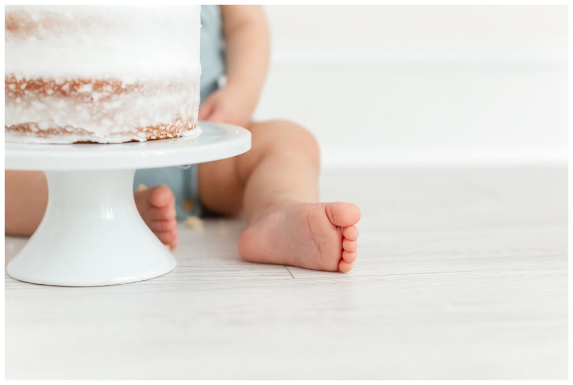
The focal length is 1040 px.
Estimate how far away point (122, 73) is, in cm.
79.6
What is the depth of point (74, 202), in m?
0.863
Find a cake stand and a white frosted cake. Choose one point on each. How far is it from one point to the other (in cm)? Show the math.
Cake stand: pixel (105, 206), depth ≈ 86.8 cm
White frosted cake: pixel (101, 73), depth ≈ 79.0 cm
Gap in the image plane ≈ 10.3 cm
Depth gap = 86.8 - 79.0 = 7.8 cm
Total distance = √(gap in the image plane² + depth gap²) = √(10.3² + 7.8²) = 12.9 cm
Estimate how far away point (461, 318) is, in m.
0.784
